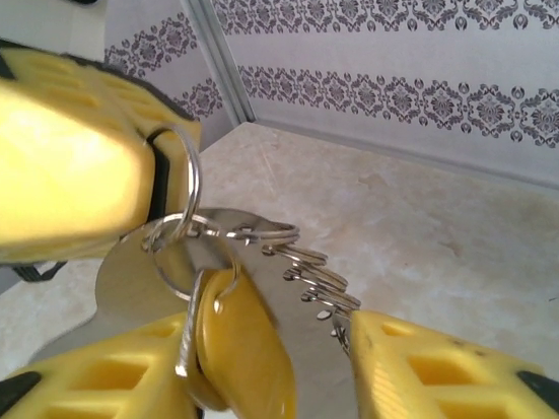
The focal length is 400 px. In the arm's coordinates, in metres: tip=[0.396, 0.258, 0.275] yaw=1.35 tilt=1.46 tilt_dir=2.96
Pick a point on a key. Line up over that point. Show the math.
Key: at (241, 359)
Where the gripper would land: (279, 330)
Gap right in the picture ≈ -0.006 m
Gap up in the picture ≈ -0.012 m
Picture right, in the arm's axes = (cos(yaw), sin(yaw)) = (cos(1.35), sin(1.35)) = (0.219, 0.976)
Picture up, in the arm's axes = (-sin(yaw), cos(yaw)) = (-0.976, 0.219)
Move = gap right × picture right + gap up × picture up = -0.006 × (0.219, 0.976) + (-0.012) × (-0.976, 0.219) = (0.010, -0.008) m
Target = tip + move = (0.396, 0.258) + (0.010, -0.008) = (0.406, 0.250) m
Length of the move = √(0.010² + (-0.008)²) = 0.013 m
Already lined up (within 0.02 m)? 0.013 < 0.02, so yes
